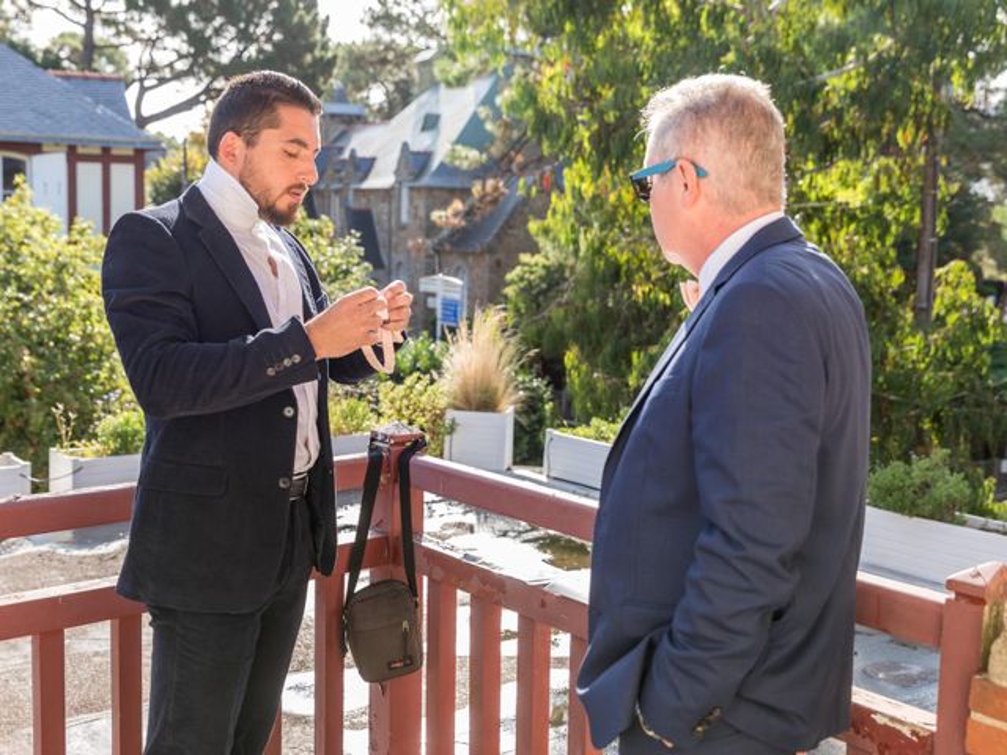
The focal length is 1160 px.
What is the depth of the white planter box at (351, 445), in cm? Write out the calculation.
Edges: (332, 445), (369, 441)
Actual size: about 35.0 cm
Apparent size = sqrt((369 - 332)^2 + (445 - 441)^2) = 37 px
Distance from the camera = focal length * actual size / apparent size = 1160 * 35.0 / 37 = 1097.3 cm
